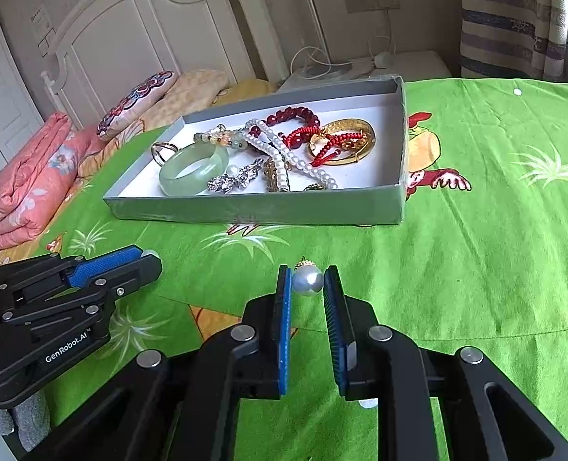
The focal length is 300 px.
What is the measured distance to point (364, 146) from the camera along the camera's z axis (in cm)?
22.7

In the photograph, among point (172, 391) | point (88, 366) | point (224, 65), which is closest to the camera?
point (172, 391)

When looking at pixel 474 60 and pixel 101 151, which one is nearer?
pixel 474 60

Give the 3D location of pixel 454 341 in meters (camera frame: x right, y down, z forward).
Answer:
(0.078, 0.053, 0.116)

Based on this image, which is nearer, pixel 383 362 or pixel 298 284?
pixel 383 362

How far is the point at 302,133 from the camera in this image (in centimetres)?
26.3

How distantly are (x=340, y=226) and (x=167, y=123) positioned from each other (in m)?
0.80

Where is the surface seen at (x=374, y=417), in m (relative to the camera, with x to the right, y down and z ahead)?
(0.038, 0.083, 0.108)

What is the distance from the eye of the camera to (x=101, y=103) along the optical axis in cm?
129.1

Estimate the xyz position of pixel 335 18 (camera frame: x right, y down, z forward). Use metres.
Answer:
(0.160, -0.685, 0.782)

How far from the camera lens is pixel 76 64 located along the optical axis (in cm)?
112.0

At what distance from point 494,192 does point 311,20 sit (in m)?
0.93

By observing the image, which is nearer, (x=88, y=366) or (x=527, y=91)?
(x=88, y=366)

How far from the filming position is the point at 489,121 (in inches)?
8.21

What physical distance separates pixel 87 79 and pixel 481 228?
1.75 m

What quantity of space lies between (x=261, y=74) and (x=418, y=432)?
112.1 cm

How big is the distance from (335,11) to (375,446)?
104.2 centimetres

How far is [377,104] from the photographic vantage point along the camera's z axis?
0.27m

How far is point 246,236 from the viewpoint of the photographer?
21.3 centimetres

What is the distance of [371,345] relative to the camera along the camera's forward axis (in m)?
0.08

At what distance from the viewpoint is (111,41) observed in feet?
3.25

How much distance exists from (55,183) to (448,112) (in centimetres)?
121.4

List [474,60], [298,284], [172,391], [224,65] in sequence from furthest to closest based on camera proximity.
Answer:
[224,65]
[474,60]
[298,284]
[172,391]
